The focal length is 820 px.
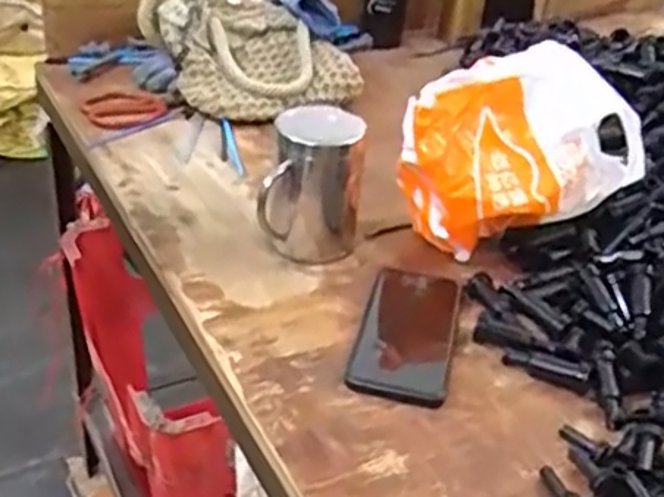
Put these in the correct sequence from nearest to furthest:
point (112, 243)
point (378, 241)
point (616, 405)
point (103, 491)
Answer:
point (616, 405)
point (378, 241)
point (112, 243)
point (103, 491)

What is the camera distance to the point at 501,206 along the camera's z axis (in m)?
0.679

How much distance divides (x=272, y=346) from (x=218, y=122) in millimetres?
400

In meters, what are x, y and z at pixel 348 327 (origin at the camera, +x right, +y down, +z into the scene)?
(0.013, 0.063, 0.654)

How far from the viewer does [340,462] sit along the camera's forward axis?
0.534 m

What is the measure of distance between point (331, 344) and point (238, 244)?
0.163 metres

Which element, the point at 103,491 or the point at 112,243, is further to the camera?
the point at 103,491

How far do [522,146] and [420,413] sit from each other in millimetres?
255

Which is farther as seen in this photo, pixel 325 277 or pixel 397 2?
pixel 397 2

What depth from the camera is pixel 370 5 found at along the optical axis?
1176mm

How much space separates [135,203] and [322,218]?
18.8 cm

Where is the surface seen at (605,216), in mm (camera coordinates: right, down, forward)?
(253, -29, 763)

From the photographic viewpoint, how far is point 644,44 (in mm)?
1038

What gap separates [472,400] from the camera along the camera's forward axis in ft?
1.953

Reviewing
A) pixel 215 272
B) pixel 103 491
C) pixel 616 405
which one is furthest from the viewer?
pixel 103 491

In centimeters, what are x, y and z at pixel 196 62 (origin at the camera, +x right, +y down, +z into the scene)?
(-16.0, -21.8, 96.9)

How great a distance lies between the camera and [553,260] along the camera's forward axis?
2.437 feet

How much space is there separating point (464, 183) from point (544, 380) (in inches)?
6.72

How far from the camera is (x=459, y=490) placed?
0.526m

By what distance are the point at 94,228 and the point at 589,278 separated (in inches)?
27.33

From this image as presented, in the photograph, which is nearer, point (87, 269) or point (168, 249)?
point (168, 249)

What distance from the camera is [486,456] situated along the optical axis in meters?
0.553

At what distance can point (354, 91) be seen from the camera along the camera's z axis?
1.009m
